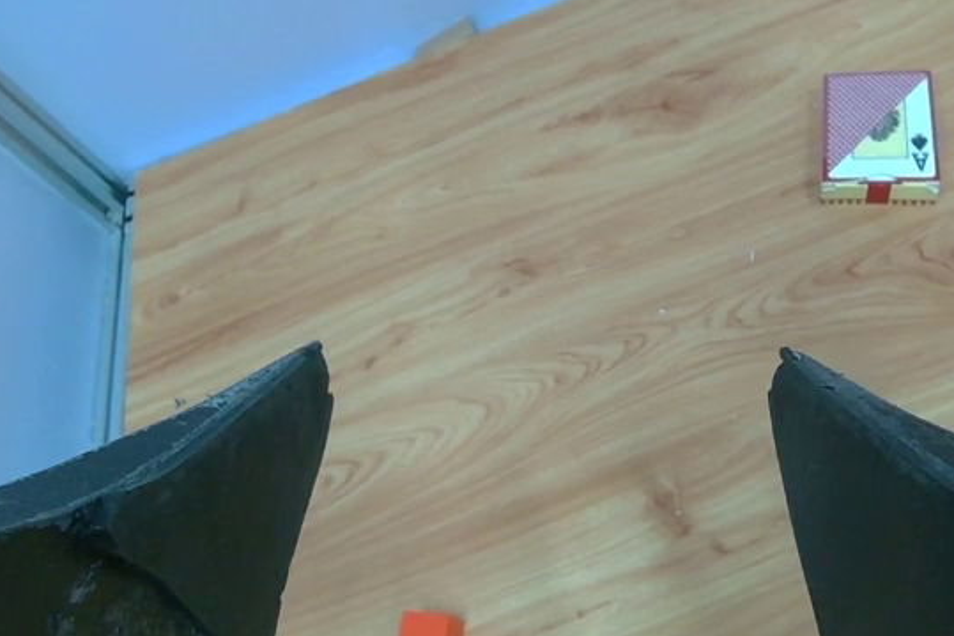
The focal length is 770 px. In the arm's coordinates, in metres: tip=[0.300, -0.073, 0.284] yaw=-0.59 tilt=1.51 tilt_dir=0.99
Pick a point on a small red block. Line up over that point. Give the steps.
Small red block: at (430, 631)
Going straight down, the gripper lands at: (696, 632)
Error right in the picture ≈ -0.125 m
Error up in the picture ≈ 0.002 m
Picture right, in the arm's axes = (cos(yaw), sin(yaw)) = (cos(-0.59), sin(-0.59)) = (0.831, -0.556)
Picture up, in the arm's axes = (-sin(yaw), cos(yaw)) = (0.556, 0.831)
Move = error right * picture right + error up * picture up = -0.125 * (0.831, -0.556) + 0.002 * (0.556, 0.831) = (-0.103, 0.071) m
New position = tip + move = (0.300, -0.073) + (-0.103, 0.071) = (0.197, -0.002) m
Distance to move = sqrt((-0.103)^2 + 0.071^2) = 0.125 m
Lined up already (within 0.02 m)? 0.125 >= 0.02, so no
